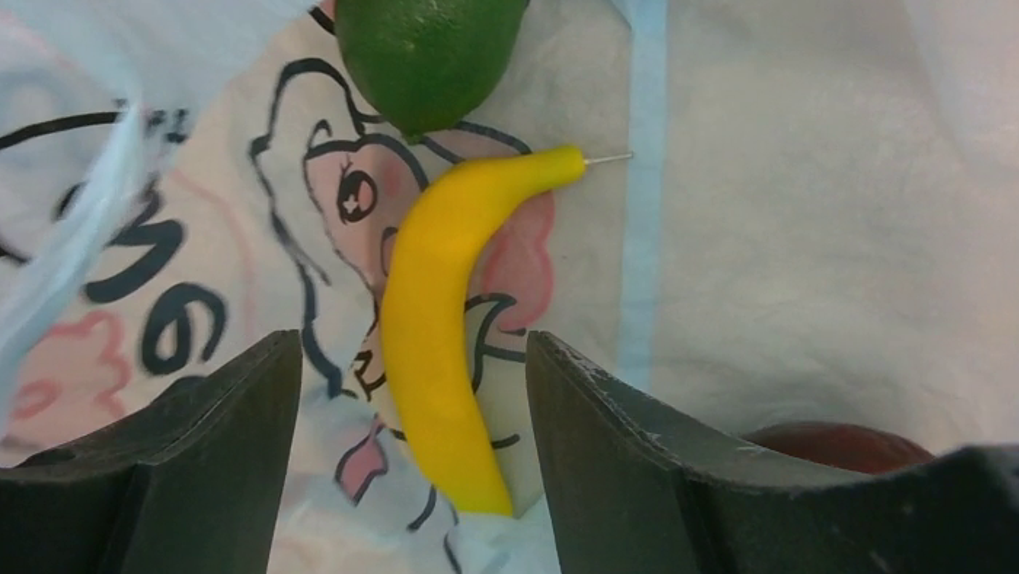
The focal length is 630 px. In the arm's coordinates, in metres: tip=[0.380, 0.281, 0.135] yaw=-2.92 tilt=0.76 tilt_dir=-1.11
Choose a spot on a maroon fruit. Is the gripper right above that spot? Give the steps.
Maroon fruit: at (839, 446)
Where the gripper would land: (470, 288)
Offset right in the image ≈ 0.131 m
Offset up in the image ≈ -0.052 m
Image right, in the arm's axes = (cos(yaw), sin(yaw)) = (cos(-2.92), sin(-2.92)) = (-0.976, -0.220)
Image up, in the arm's axes = (-sin(yaw), cos(yaw)) = (0.220, -0.976)
Move = offset right × image right + offset up × image up = 0.131 × (-0.976, -0.220) + (-0.052) × (0.220, -0.976) = (-0.139, 0.022) m
New position = tip + move = (0.380, 0.281) + (-0.139, 0.022) = (0.241, 0.303) m
Length of the move = √((-0.139)² + 0.022²) = 0.141 m
Lined up (within 0.02 m)? 0.141 ≥ 0.02, so no
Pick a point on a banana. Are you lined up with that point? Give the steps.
Banana: at (446, 319)
Where the gripper would land: (470, 288)
Offset right in the image ≈ -0.009 m
Offset up in the image ≈ -0.011 m
Image right, in the arm's axes = (cos(yaw), sin(yaw)) = (cos(-2.92), sin(-2.92)) = (-0.976, -0.220)
Image up, in the arm's axes = (-sin(yaw), cos(yaw)) = (0.220, -0.976)
Move = offset right × image right + offset up × image up = -0.009 × (-0.976, -0.220) + (-0.011) × (0.220, -0.976) = (0.006, 0.013) m
New position = tip + move = (0.380, 0.281) + (0.006, 0.013) = (0.386, 0.294) m
Length of the move = √(0.006² + 0.013²) = 0.014 m
Lined up (within 0.02 m)? 0.014 < 0.02, so yes
